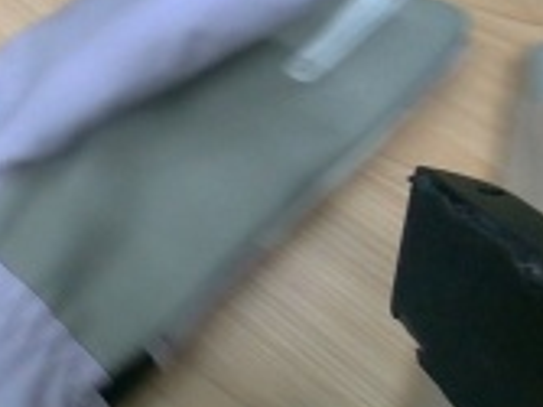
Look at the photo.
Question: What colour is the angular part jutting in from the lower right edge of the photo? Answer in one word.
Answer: Black

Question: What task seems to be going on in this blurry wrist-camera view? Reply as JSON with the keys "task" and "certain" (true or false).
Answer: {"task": "handling a flat grey-green item with lavender material on it", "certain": false}

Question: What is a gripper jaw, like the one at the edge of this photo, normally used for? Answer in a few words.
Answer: Grasping and holding objects

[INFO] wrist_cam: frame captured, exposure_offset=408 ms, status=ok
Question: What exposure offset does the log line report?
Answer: The log line reports an exposure offset of 408 ms.

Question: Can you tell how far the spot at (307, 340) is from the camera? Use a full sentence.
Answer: Relative to the camera, the spot at (307, 340) sits at a depth of 0.201 m.

